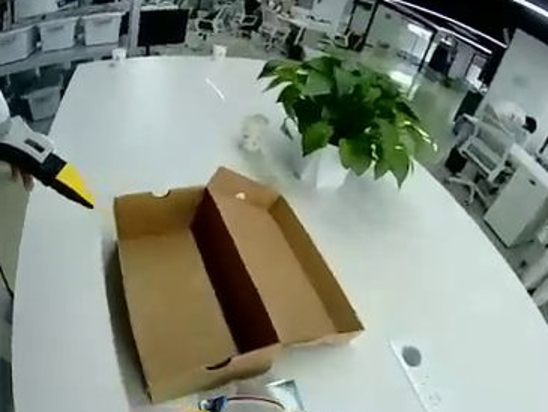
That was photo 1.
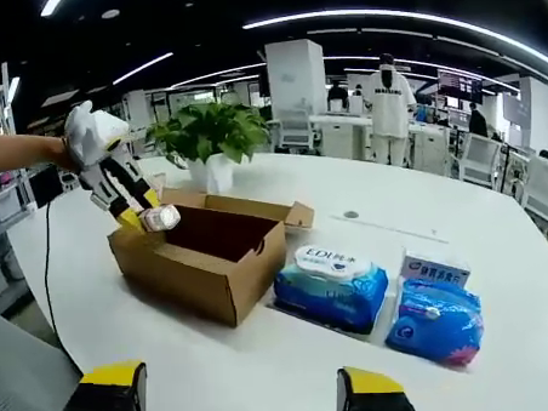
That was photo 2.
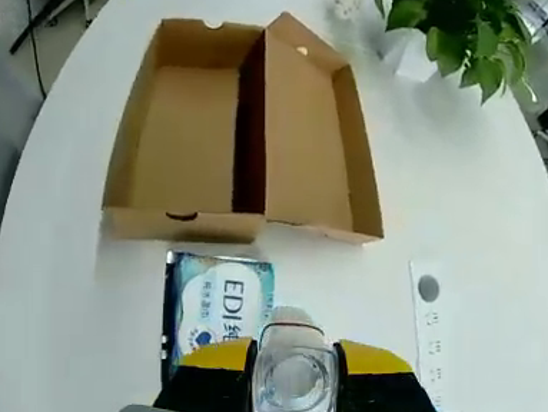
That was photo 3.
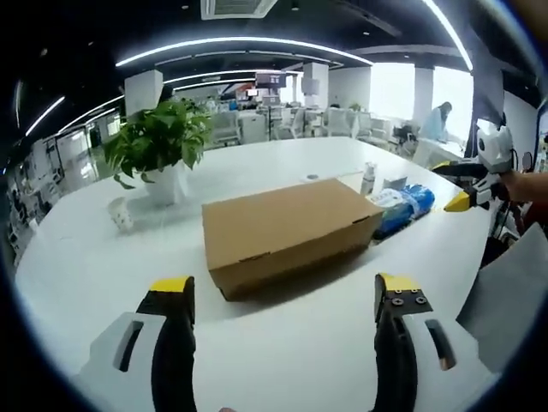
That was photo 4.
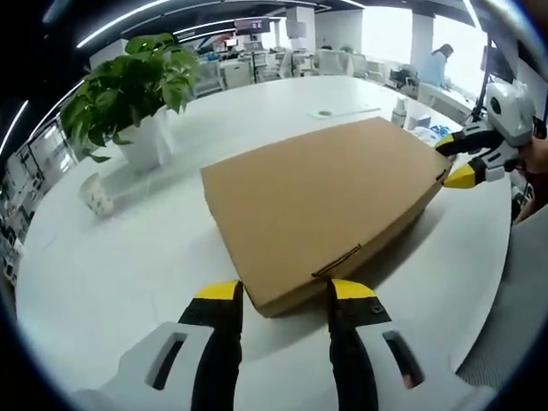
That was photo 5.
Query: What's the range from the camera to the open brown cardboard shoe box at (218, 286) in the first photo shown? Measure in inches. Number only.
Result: 18.1
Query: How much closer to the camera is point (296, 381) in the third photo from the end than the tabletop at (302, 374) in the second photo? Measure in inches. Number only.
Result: 6.2
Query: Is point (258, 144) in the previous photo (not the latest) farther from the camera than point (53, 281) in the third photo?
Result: Yes.
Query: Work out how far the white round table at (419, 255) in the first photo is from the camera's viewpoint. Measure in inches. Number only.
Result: 26.2
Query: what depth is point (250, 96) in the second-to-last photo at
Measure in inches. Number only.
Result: 218.2
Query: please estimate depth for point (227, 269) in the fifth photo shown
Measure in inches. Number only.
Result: 8.3
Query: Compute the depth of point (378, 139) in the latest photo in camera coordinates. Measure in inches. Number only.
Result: 8.0
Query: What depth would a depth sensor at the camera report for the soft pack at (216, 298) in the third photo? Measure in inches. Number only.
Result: 10.2
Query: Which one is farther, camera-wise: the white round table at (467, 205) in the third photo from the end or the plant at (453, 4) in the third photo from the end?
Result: white round table
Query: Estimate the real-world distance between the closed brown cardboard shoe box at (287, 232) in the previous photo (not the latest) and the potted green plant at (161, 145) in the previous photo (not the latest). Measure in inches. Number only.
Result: 15.1
